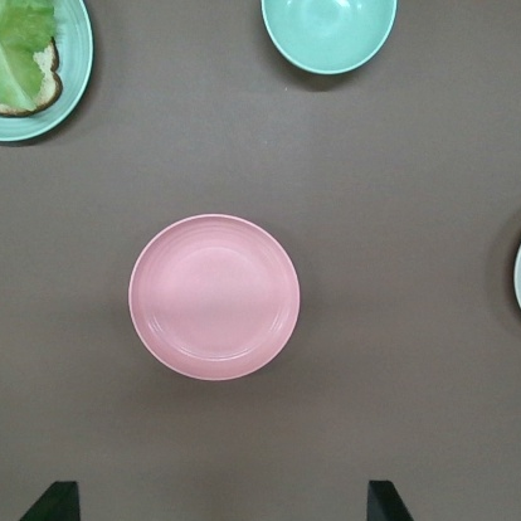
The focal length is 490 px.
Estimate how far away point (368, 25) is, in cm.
51.0
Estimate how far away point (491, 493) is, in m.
0.67
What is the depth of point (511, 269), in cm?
59.9
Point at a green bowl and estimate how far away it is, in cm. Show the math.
Pixel: (325, 37)
Edges: (271, 37), (386, 37)
Size in the image = 386 - 271 = 115 px
Actual size ≈ 11.8 cm
Distance = focal length * actual size / size in the image = 490 * 11.8 / 115 = 50.3 cm
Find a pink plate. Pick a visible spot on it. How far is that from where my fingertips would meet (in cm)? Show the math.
Where the fingertips would meet: pixel (225, 491), depth ≈ 16.4 cm
Pink plate: pixel (214, 288), depth ≈ 58.5 cm
Forward = object depth - fingertip depth = 58.5 - 16.4 = 42.1 cm
Right of the fingertips ≈ -3.9 cm
Down from the fingertips ≈ -8.5 cm
Distance = sqrt(forward^2 + right^2 + down^2) = sqrt(42.1^2 + (-3.9)^2 + (-8.5)^2) = 43.1 cm
